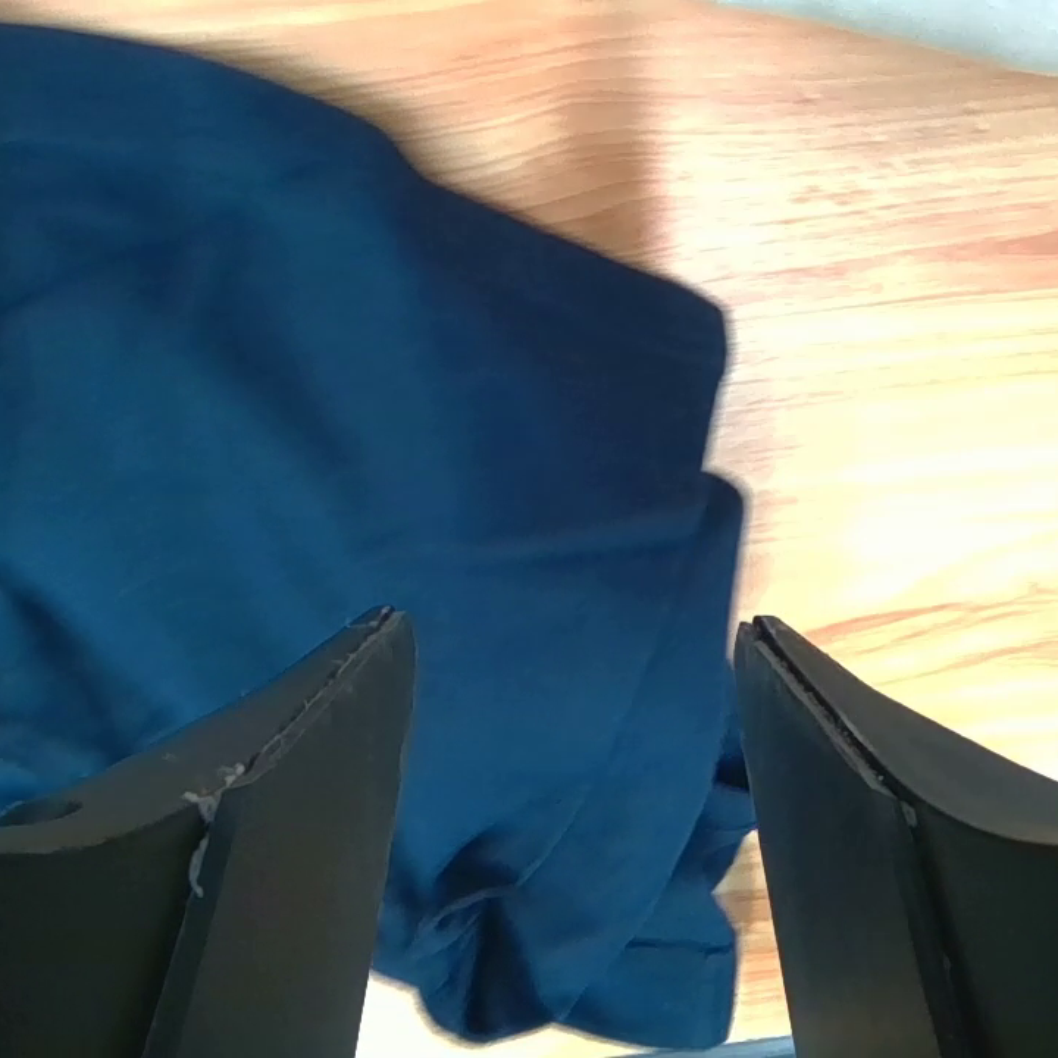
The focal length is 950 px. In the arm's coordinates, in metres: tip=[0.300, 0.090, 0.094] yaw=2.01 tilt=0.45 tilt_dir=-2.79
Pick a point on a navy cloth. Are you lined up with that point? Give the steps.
Navy cloth: pixel (131, 391)
Where the gripper would land: (559, 465)
Error right in the image: about -0.095 m
Error up in the image: about 0.018 m
Image right, in the arm's axes = (cos(yaw), sin(yaw)) = (cos(2.01), sin(2.01)) = (-0.425, 0.905)
Image up, in the arm's axes = (-sin(yaw), cos(yaw)) = (-0.905, -0.425)
Move = error right * image right + error up * image up = -0.095 * (-0.425, 0.905) + 0.018 * (-0.905, -0.425) = (0.024, -0.094) m
Goal = tip + move = (0.300, 0.090) + (0.024, -0.094) = (0.324, -0.004) m
Distance to move = sqrt(0.024^2 + (-0.094)^2) = 0.097 m
Lined up (within 0.02 m)? 0.097 >= 0.02, so no
